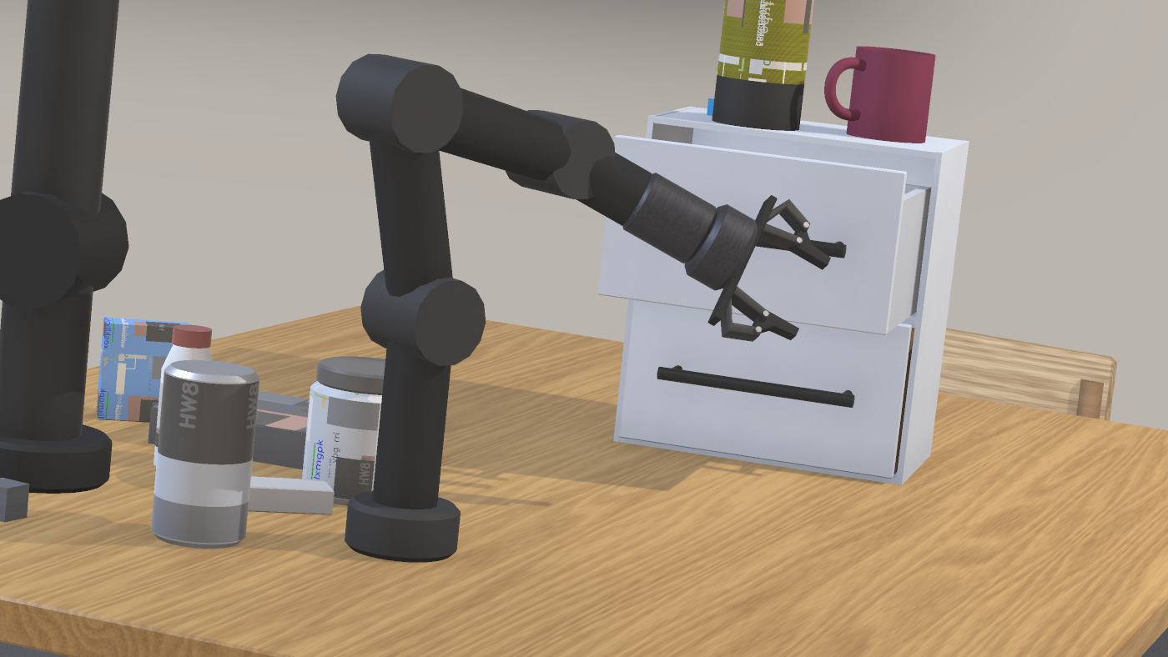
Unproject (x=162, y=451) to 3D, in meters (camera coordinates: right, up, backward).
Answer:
(-0.292, -0.085, -2.131)

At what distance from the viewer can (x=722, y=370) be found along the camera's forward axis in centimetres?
263.6

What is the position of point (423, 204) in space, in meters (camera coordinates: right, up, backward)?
(-0.110, 0.085, -2.117)

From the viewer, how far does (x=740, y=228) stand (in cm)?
235.7

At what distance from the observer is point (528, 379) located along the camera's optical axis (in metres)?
2.946

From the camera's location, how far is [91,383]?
269.6 cm

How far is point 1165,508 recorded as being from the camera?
2639mm

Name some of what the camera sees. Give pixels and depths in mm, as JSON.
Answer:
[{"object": "box", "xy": [132, 367], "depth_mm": 2537}]

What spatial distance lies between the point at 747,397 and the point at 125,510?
24.78 inches

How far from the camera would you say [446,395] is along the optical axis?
2.165 meters

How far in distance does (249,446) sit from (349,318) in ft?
3.517

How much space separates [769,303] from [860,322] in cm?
7.6

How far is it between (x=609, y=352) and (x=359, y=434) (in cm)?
88.6

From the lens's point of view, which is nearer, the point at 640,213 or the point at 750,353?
the point at 640,213

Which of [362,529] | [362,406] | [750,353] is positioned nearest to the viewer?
[362,529]

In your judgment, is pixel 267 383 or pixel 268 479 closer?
pixel 268 479

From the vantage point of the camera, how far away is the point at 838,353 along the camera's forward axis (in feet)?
8.554

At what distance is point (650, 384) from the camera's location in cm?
265.4
